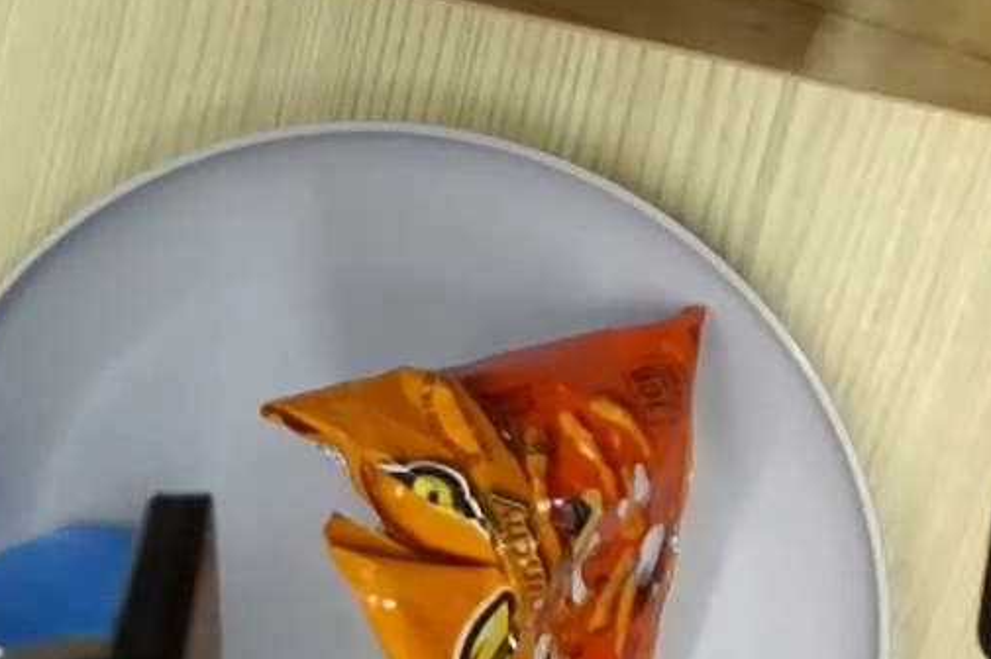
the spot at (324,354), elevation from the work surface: 0.0 inches
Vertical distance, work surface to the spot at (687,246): 0.7 inches
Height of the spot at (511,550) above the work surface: 3.0 inches
